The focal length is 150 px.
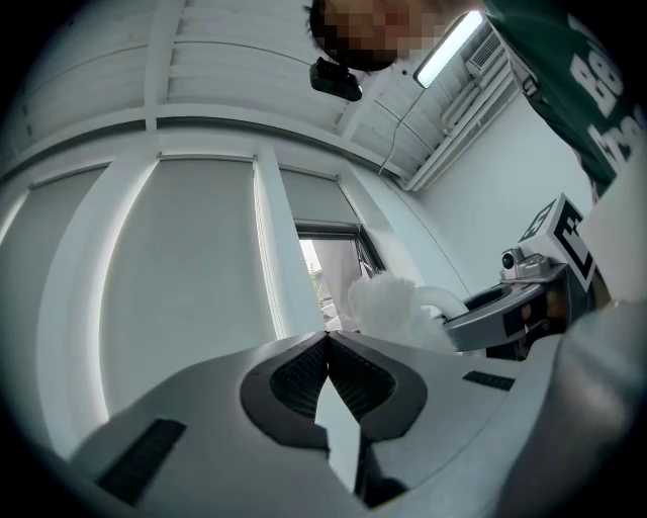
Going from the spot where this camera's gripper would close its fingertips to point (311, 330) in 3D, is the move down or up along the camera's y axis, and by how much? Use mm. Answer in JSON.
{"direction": "down", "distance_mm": 157}

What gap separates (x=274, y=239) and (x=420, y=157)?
239.7 centimetres

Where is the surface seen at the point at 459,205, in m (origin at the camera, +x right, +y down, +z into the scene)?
(1.847, -0.726, 1.595)

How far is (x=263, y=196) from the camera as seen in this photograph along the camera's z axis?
0.716 m

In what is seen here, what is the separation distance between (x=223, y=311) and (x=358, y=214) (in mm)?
1171

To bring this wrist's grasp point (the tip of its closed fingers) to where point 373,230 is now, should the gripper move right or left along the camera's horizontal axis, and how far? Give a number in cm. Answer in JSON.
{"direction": "right", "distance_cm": 38.9}

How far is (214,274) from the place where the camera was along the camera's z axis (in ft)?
1.787

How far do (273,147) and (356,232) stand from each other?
949 mm

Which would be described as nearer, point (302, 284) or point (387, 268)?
point (302, 284)

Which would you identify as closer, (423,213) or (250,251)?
(250,251)

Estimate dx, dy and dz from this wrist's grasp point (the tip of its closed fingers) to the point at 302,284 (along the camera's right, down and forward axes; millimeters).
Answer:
(-74, 30, 384)

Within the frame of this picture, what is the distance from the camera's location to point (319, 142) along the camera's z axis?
129.6cm

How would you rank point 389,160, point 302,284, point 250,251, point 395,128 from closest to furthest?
point 302,284
point 250,251
point 395,128
point 389,160

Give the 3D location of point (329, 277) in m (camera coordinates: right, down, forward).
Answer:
(0.059, 0.179, 1.471)

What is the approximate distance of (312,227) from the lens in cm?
100.1

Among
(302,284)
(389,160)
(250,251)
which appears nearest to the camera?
(302,284)

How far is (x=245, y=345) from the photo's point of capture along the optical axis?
0.465 m

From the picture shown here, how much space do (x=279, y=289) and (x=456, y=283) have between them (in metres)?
1.459

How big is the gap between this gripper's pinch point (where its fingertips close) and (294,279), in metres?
0.398

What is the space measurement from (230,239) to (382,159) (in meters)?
1.749

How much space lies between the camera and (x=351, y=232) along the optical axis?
1195 millimetres

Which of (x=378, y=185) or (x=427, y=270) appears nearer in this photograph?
(x=427, y=270)

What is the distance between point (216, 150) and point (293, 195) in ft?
2.248

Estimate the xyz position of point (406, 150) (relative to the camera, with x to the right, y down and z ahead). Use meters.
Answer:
(1.097, -1.430, 1.596)

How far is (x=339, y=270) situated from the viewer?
1.409 meters

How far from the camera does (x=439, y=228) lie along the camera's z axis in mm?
1703

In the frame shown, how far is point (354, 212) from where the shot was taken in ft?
4.166
